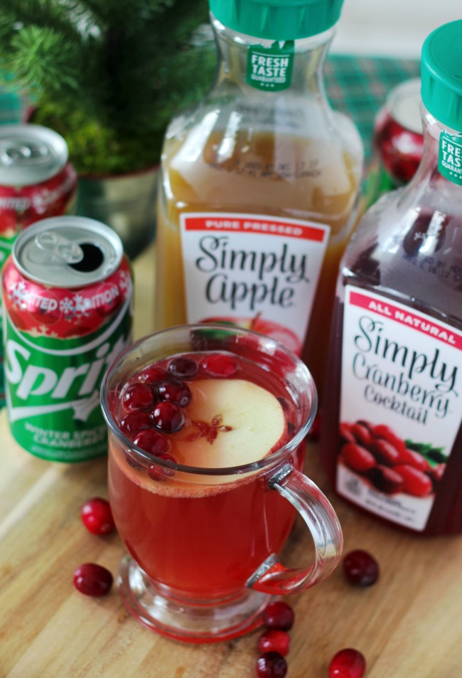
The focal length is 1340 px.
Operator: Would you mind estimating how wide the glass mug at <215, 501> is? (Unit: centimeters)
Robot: roughly 9.6 centimeters
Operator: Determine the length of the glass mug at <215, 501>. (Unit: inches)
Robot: roughly 5.5 inches
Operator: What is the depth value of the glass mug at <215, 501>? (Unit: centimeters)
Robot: roughly 56.6 centimeters
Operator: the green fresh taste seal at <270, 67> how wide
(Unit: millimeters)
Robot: roughly 26 millimeters
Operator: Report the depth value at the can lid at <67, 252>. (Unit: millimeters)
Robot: roughly 648 millimeters
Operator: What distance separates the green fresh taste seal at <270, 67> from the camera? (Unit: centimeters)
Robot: roughly 62.9 centimeters
